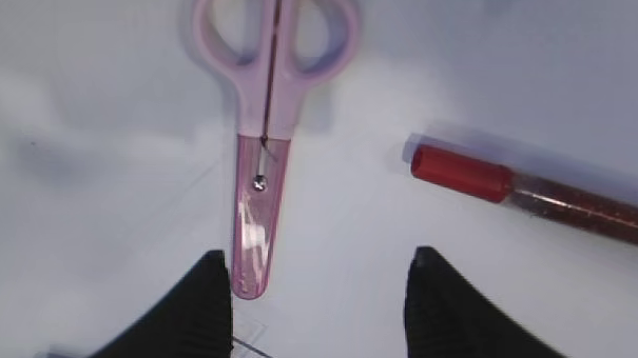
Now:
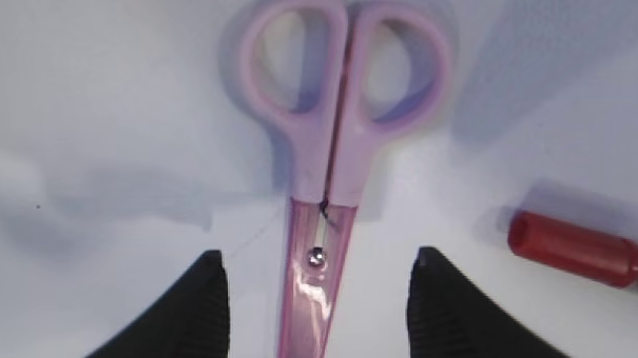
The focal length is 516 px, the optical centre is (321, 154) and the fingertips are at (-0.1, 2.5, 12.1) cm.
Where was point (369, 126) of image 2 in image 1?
[296, 76]
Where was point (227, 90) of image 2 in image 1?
[183, 46]
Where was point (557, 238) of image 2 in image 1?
[445, 163]
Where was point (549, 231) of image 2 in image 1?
[441, 160]
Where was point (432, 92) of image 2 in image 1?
[345, 49]
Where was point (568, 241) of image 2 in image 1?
[454, 166]
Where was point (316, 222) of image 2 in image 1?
[259, 153]
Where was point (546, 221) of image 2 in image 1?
[439, 152]
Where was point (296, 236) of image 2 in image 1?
[243, 164]
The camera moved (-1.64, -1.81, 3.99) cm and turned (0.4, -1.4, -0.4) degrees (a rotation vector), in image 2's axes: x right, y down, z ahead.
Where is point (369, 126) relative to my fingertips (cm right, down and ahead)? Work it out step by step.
In image 1: (296, 76)
Lens distortion: small
Corrected for the turn = (296, 76) rotated by (-0.4, 1.4, 0.4) degrees = (309, 80)
Parallax in x = 309 - 369 = -60 px
Pixels from centre = 309 - 321 = -12 px
Depth = (focal length * move right - pixels from centre * move ahead) / parallax = (516 * (-1.64) - (-12) * 3.99) / (-60) = (-846.24 - (-47.88)) / (-60) = -798.36 / (-60) = 13.3 cm
Right of the camera = (x - centre x) * depth / focal length = (369 - 321) * 13.3 / 516 = 1.2 cm
Down from the camera = (y - centre y) * depth / focal length = (126 - 154) * 13.3 / 516 = -0.7 cm
Offset = (right, down, depth) - fingertips = (1.2, -0.7, 13.3) - (-0.1, 2.5, 12.1) = (1.3, -3.2, 1.2) cm
Between the fingers? no
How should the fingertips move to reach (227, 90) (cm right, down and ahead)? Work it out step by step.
In image 1: (183, 46)
Lens distortion: small
Corrected for the turn = (183, 46) rotated by (-0.4, 1.4, 0.4) degrees = (197, 50)
Parallax in y = 50 - 90 = -40 px
Pixels from centre = 50 - 154 = -104 px
Depth = (focal length * move down - pixels from centre * move ahead) / parallax = (516 * (-1.81) - (-104) * 3.99) / (-40) = (-933.96 - (-414.96)) / (-40) = -519 / (-40) = 13.0 cm
Right of the camera = (x - centre x) * depth / focal length = (227 - 321) * 13.0 / 516 = -2.4 cm
Down from the camera = (y - centre y) * depth / focal length = (90 - 154) * 13.0 / 516 = -1.6 cm
Offset = (right, down, depth) - fingertips = (-2.4, -1.6, 13.0) - (-0.1, 2.5, 12.1) = (-2.3, -4.1, 0.9) cm
Between the fingers? no
